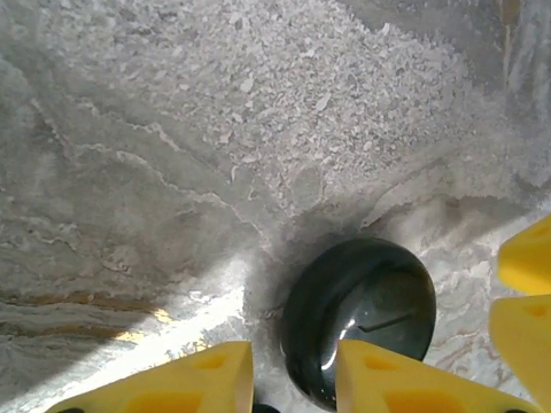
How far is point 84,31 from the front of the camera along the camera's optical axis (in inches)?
3.40

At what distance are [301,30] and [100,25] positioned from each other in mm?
48

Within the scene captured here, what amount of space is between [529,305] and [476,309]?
62 millimetres

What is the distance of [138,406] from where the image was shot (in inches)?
2.69

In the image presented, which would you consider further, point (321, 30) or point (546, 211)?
point (546, 211)

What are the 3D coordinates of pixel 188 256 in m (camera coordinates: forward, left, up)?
(0.108, 0.020, -0.012)

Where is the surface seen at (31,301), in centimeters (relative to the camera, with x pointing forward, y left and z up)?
(9.1, 4.9, -1.9)

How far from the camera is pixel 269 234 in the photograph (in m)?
0.118

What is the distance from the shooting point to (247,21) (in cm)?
10.3

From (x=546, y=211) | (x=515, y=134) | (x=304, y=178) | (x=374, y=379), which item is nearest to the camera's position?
(x=374, y=379)

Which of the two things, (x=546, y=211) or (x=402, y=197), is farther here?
(x=546, y=211)

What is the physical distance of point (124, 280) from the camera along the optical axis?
10.1cm

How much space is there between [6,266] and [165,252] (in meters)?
0.032

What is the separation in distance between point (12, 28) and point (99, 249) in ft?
0.148

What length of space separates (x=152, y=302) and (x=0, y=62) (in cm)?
5.8

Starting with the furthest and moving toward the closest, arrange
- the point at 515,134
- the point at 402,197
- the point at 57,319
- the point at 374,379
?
1. the point at 515,134
2. the point at 402,197
3. the point at 57,319
4. the point at 374,379

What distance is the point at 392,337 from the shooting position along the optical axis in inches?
4.83

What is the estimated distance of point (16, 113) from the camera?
0.273 feet

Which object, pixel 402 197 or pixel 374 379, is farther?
pixel 402 197

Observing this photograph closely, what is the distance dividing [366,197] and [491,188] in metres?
0.063

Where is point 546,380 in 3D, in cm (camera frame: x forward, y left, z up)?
(11.1, -6.8, -4.4)

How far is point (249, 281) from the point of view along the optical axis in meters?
0.118

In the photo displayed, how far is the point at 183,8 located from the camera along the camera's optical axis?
0.095 metres
